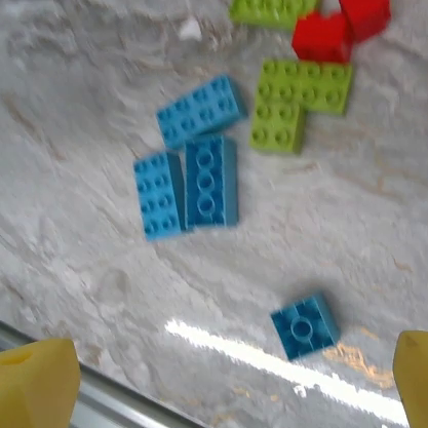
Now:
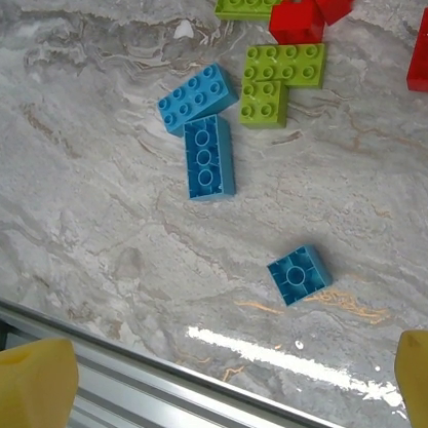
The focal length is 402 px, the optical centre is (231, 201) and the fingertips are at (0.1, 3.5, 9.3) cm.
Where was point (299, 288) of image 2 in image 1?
[304, 342]
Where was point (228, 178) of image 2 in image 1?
[231, 208]
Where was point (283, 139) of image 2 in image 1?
[297, 169]
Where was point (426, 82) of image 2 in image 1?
out of view
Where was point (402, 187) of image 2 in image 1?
out of view
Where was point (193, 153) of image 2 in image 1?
[193, 175]
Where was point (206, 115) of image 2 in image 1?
[211, 133]
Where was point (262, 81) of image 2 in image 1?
[278, 102]
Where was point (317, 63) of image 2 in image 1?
[343, 87]
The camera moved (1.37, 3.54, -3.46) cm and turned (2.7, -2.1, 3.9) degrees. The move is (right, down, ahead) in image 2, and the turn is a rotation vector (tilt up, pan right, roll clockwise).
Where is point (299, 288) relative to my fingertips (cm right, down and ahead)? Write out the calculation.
Same point in image 1: (304, 342)
Lens distortion: small
Without the rotation = (304, 342) rotated by (-2.7, 2.1, -3.9) degrees = (331, 359)
Disparity in y = 359 - 288 = 71 px
Pixels from centre = 359 - 201 = 158 px
Depth = (focal length * move down - pixels from centre * move ahead) / disparity = (402 * 3.54 - 158 * (-3.46)) / 71 = (1423.08 - (-546.68)) / 71 = 1969.76 / 71 = 27.7 cm
Right of the camera = (x - centre x) * depth / focal length = (299 - 231) * 27.7 / 402 = 4.7 cm
Down from the camera = (y - centre y) * depth / focal length = (288 - 201) * 27.7 / 402 = 6.0 cm
From the fingertips = (right, down, depth) - fingertips = (4.7, 6.0, 27.7) - (0.1, 3.5, 9.3) = (4.6, 2.5, 18.4) cm
Is that point where the fingertips would close? no
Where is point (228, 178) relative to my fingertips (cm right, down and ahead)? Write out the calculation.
Same point in image 1: (231, 208)
Lens distortion: small
Without the rotation = (231, 208) rotated by (-2.7, 2.1, -3.9) degrees = (247, 226)
Disparity in y = 226 - 178 = 48 px
Pixels from centre = 226 - 201 = 25 px
Depth = (focal length * move down - pixels from centre * move ahead) / disparity = (402 * 3.54 - 25 * (-3.46)) / 48 = (1423.08 - (-86.5)) / 48 = 1509.58 / 48 = 31.4 cm
Right of the camera = (x - centre x) * depth / focal length = (228 - 231) * 31.4 / 402 = -0.2 cm
Down from the camera = (y - centre y) * depth / focal length = (178 - 201) * 31.4 / 402 = -1.8 cm
From the fingertips = (right, down, depth) - fingertips = (-0.2, -1.8, 31.4) - (0.1, 3.5, 9.3) = (-0.3, -5.3, 22.1) cm
Is that point where the fingertips would close? no
